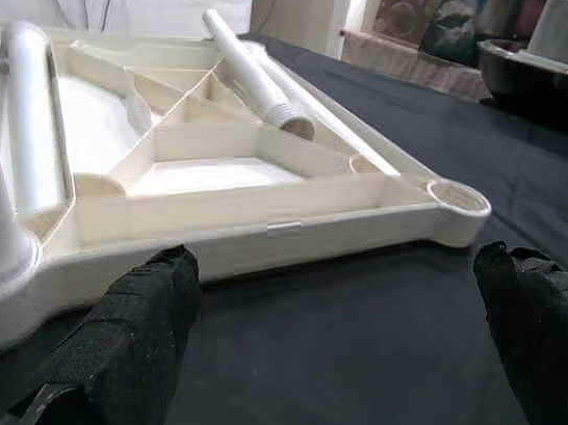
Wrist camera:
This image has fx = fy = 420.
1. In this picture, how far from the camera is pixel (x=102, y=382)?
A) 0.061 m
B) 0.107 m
A)
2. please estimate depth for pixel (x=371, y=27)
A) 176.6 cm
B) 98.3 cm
B)
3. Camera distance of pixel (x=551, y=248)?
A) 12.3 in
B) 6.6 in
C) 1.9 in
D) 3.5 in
A)
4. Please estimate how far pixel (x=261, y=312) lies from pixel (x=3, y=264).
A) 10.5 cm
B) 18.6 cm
A)
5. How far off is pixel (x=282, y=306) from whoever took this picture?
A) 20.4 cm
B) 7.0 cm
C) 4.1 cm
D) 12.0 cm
A)
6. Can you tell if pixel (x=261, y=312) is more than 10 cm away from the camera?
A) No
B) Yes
B)
